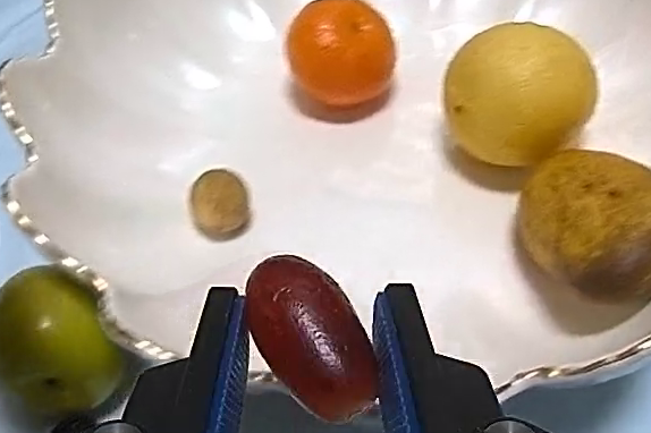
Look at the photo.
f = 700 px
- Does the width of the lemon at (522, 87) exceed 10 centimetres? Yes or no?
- no
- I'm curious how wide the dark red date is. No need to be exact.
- 2 centimetres wide.
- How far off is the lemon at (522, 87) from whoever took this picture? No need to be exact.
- 23 centimetres, roughly.
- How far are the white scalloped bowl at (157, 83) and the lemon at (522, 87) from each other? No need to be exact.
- It's about 16 centimetres.
